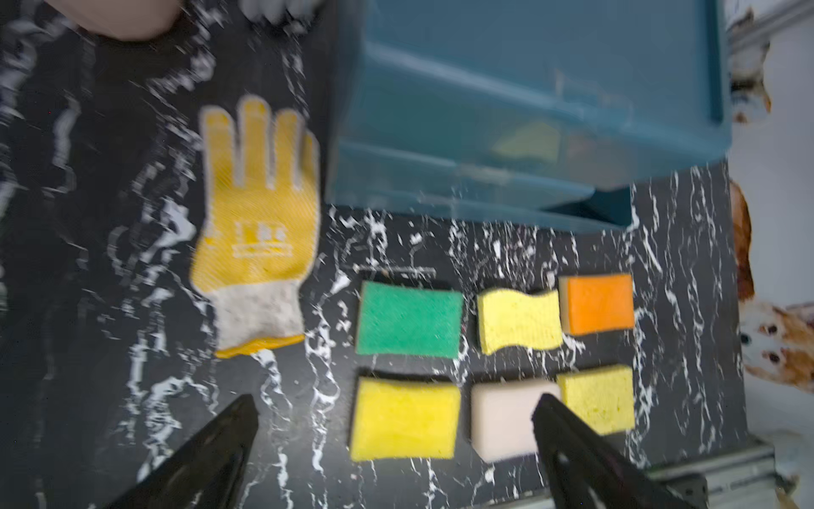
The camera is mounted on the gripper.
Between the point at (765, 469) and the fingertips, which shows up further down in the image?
The point at (765, 469)
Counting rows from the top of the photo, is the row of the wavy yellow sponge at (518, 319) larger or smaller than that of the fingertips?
Smaller
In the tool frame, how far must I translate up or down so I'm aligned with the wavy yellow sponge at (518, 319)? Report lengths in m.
Down: 0.138 m
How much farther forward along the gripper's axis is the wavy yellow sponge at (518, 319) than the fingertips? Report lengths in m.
0.208 m
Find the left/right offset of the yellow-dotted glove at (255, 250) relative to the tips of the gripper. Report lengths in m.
Left: 0.134 m
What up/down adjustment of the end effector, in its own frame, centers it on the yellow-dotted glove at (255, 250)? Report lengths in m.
Down: 0.035 m
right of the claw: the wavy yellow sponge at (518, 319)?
Yes
